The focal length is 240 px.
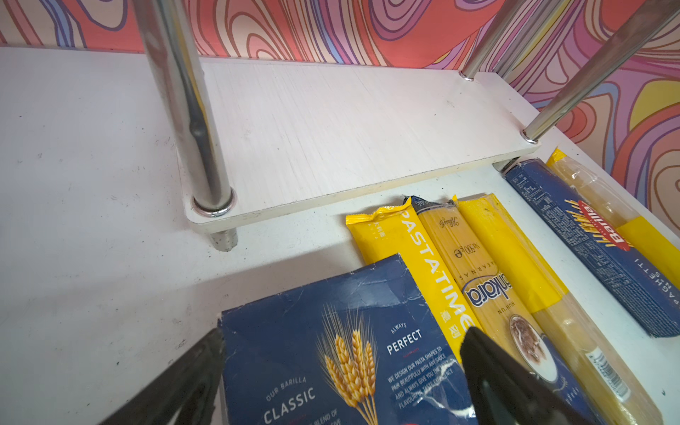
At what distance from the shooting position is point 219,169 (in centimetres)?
15.8

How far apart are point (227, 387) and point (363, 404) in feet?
0.246

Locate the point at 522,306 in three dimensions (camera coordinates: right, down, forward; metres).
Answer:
(0.195, 0.101, 0.263)

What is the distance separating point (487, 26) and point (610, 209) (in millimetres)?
506

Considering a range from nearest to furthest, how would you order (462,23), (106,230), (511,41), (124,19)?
(106,230), (124,19), (462,23), (511,41)

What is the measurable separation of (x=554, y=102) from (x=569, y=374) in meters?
0.324

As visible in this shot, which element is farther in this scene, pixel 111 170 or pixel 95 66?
pixel 95 66

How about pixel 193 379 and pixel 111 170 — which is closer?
pixel 193 379

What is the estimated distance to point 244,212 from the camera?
187 mm

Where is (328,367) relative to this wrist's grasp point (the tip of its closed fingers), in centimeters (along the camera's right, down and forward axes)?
(-0.9, 3.9, 4.9)

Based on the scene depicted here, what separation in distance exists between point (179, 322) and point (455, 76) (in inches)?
20.52

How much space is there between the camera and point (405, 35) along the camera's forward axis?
0.548 m

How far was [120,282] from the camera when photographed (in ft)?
0.645

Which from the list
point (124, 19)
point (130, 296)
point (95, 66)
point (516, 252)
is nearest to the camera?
point (130, 296)

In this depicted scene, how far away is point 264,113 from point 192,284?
16.9 centimetres

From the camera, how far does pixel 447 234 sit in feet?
0.939

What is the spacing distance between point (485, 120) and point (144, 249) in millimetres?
463

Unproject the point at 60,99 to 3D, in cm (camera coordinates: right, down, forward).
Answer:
(-32.6, -11.6, 27.5)

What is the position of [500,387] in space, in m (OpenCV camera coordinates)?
(0.047, 0.051, 0.073)

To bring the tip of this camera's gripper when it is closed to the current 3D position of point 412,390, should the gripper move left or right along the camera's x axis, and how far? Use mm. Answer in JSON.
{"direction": "right", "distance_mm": 43}

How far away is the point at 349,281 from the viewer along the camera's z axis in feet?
0.571

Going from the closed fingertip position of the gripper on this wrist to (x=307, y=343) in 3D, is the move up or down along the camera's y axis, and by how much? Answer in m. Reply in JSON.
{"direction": "down", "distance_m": 0.028}

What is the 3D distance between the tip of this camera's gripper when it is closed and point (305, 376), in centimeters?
6.4

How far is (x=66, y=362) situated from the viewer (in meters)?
0.164

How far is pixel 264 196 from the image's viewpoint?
7.85 inches

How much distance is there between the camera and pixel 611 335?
30.2cm

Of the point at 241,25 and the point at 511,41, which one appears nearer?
the point at 241,25
